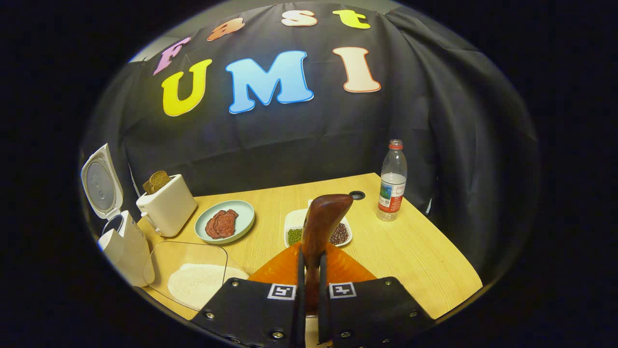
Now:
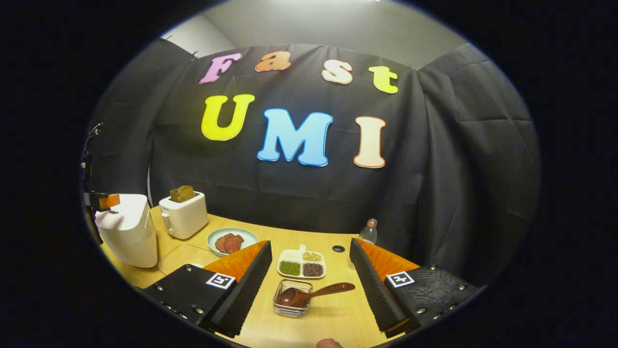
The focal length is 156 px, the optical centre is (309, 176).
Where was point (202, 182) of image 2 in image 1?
[182, 164]
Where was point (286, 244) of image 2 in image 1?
[291, 205]
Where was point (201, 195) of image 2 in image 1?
[177, 177]
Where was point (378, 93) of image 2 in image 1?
[350, 28]
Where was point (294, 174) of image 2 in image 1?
[278, 118]
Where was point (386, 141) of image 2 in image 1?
[375, 66]
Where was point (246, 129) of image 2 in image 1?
[211, 91]
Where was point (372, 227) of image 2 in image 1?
[397, 151]
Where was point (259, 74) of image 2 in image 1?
[212, 42]
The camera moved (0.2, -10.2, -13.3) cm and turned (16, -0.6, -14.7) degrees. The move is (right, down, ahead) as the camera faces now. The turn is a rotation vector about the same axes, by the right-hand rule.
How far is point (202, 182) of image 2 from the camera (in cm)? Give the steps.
Match in image 1: (182, 164)
Lens distortion: too large to triangulate
Depth by eye ≈ 72.8 cm
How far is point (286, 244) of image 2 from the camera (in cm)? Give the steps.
Match in image 1: (291, 205)
Lens distortion: too large to triangulate
Depth by eye ≈ 57.1 cm
